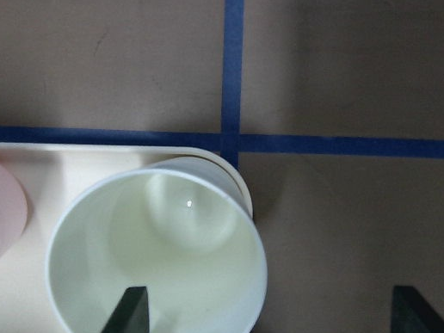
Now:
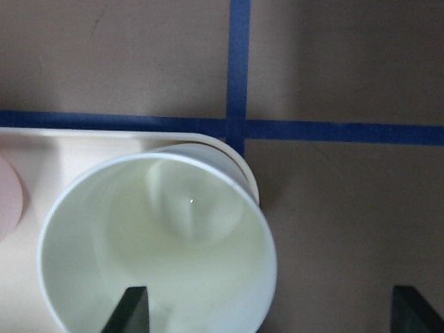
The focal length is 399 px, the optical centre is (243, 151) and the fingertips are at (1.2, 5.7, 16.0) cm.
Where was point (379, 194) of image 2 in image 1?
[367, 204]
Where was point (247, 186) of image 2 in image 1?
[240, 198]
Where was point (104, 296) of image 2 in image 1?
[107, 301]
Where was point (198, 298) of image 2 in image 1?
[194, 303]
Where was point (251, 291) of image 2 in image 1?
[244, 295]
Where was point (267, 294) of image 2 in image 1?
[259, 300]
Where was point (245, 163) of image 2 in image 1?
[239, 176]
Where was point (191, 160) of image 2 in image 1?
[186, 175]
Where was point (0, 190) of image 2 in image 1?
[6, 202]
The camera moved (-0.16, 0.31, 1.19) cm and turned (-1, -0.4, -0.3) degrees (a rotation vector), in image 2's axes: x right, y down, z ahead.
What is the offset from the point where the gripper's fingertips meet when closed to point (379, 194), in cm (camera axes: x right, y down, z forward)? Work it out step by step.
Match in image 1: (367, 204)
Lens distortion: small
Corrected for the turn = (367, 204) rotated by (1, 0.4, 0.3) degrees = (370, 198)
Disparity in x = 370 - 379 = -9 px, too small to triangulate
Estimated depth ≈ 20.8 cm
Right of the camera = (x - centre x) · depth / focal length = (379 - 243) · 20.8 / 399 = 7.1 cm
Down from the camera = (y - centre y) · depth / focal length = (194 - 151) · 20.8 / 399 = 2.2 cm
Offset = (right, down, depth) - fingertips = (7.1, 2.2, 20.8) - (1.2, 5.7, 16.0) = (5.9, -3.5, 4.8) cm
Is that point where the fingertips would close? no
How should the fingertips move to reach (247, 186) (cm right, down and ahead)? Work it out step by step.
Match in image 1: (240, 198)
Lens distortion: small
Corrected for the turn = (240, 198) rotated by (1, 0.4, 0.3) degrees = (243, 191)
Disparity in y = 191 - 186 = 5 px, too small to triangulate
Estimated depth ≈ 18.4 cm
Right of the camera = (x - centre x) · depth / focal length = (247 - 243) · 18.4 / 399 = 0.2 cm
Down from the camera = (y - centre y) · depth / focal length = (186 - 151) · 18.4 / 399 = 1.6 cm
Offset = (right, down, depth) - fingertips = (0.2, 1.6, 18.4) - (1.2, 5.7, 16.0) = (-1.0, -4.1, 2.4) cm
Is that point where the fingertips would close? no
